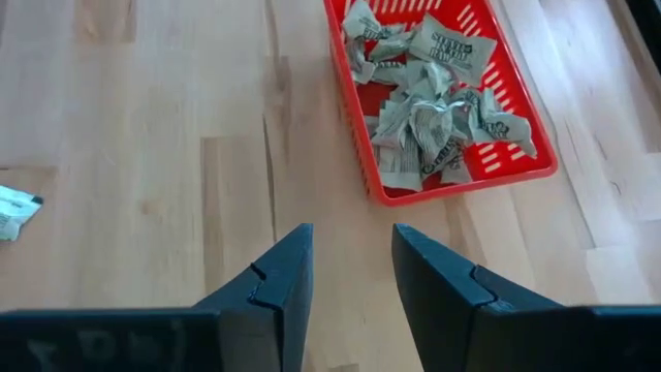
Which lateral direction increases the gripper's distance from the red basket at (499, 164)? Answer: left
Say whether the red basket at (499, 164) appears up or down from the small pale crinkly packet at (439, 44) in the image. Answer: down
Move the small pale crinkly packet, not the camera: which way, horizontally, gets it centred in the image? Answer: left
